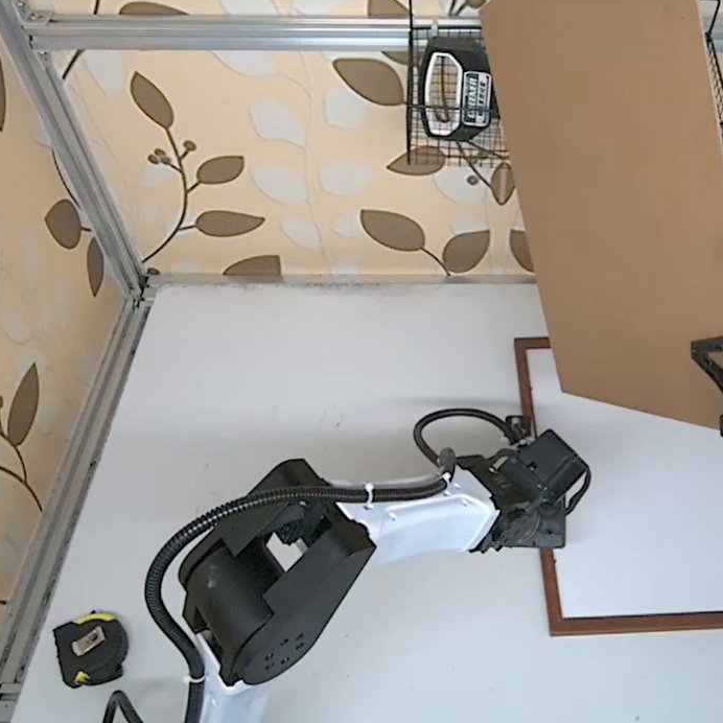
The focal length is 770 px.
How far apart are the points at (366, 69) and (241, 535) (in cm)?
67.4
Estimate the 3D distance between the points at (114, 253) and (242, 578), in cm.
84.0
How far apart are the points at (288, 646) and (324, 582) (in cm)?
5.7
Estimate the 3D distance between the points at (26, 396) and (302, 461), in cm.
61.1
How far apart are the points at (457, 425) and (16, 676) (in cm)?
57.6
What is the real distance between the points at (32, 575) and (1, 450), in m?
0.166
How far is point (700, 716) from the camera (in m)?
0.838
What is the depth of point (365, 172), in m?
1.108
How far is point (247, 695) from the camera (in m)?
0.565
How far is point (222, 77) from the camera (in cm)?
99.4
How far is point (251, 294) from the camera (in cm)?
122.2
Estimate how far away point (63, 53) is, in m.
0.978
